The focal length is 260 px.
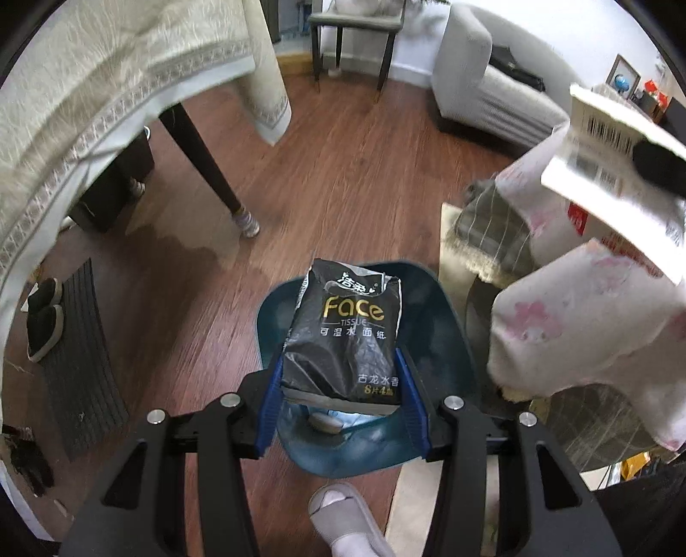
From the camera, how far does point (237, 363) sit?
1.678 feet

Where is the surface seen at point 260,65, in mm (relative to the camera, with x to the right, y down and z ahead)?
(-113, -306, 260)

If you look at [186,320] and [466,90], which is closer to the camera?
[186,320]

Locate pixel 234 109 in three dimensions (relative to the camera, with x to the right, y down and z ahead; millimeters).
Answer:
(-497, -815, 960)

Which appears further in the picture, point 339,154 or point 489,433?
point 339,154

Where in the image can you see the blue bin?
[446, 317]

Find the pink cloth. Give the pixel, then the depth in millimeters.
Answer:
(553,326), 189 millimeters

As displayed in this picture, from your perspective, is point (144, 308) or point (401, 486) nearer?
point (401, 486)

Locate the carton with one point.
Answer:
(600, 146)

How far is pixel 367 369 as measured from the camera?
0.338 feet

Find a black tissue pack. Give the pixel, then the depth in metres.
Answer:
(345,339), 0.111 metres

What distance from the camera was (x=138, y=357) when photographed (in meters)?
0.484

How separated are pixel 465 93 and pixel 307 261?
0.869m

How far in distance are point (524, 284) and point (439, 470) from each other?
1.463 feet

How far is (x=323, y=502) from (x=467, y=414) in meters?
0.488

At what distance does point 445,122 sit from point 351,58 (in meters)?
0.759

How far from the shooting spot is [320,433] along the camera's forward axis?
0.434 metres

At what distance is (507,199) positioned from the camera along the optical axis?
0.300m

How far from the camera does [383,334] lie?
11.4cm

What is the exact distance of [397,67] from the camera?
1.149 metres

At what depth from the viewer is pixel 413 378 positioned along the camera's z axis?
3.57 inches
